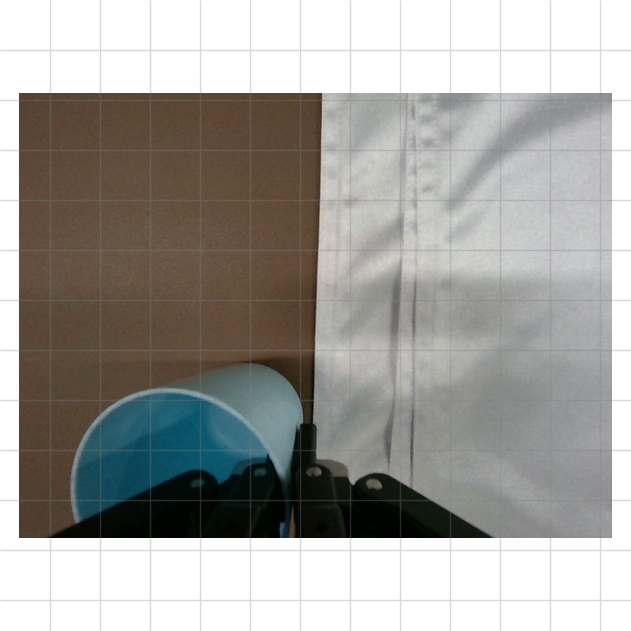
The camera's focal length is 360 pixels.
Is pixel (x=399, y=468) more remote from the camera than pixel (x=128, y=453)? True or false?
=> True
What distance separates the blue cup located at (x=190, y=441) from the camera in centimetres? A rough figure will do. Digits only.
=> 19
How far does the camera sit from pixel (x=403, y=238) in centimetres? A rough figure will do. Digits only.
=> 19
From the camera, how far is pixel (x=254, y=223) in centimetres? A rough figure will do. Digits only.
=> 19
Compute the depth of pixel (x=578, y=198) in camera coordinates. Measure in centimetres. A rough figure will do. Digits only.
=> 19
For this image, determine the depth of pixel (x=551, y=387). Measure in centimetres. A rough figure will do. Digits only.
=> 20
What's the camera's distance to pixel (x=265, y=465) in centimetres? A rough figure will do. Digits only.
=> 12
